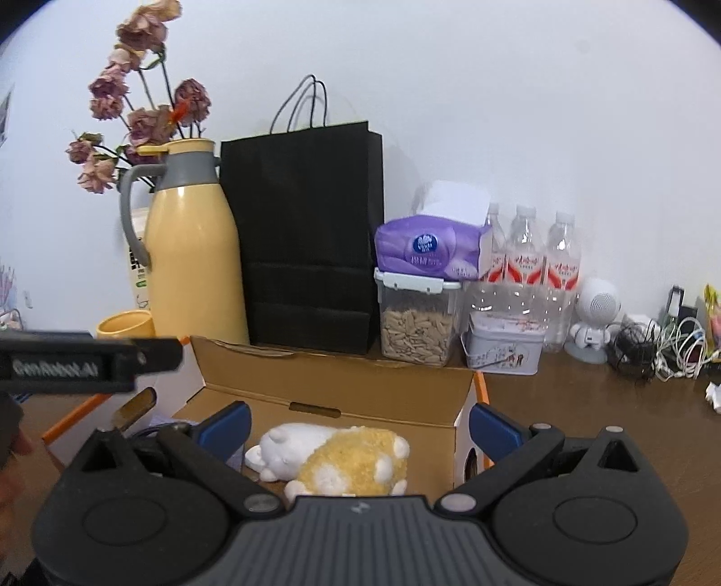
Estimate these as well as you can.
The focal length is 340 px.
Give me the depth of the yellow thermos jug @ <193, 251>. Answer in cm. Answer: 36.3 centimetres
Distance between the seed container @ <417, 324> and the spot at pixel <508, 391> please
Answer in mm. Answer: 149 millimetres
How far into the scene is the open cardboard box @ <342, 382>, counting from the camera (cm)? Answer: 33.6 centimetres
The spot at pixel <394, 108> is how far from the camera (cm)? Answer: 46.1 centimetres
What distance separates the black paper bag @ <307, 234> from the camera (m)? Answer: 0.460 metres
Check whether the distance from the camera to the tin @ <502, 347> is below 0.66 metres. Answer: yes
